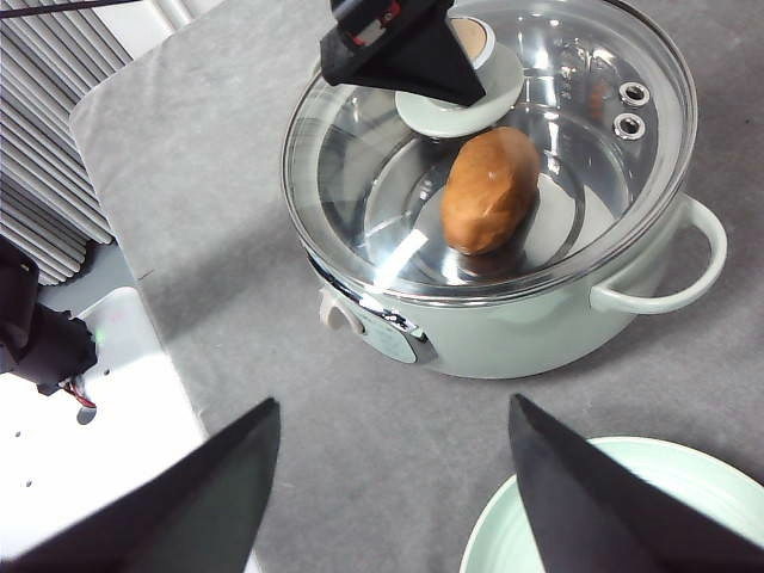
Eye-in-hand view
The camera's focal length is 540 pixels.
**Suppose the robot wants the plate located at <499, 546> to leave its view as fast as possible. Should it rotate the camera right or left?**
left

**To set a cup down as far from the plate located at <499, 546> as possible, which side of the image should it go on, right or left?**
left

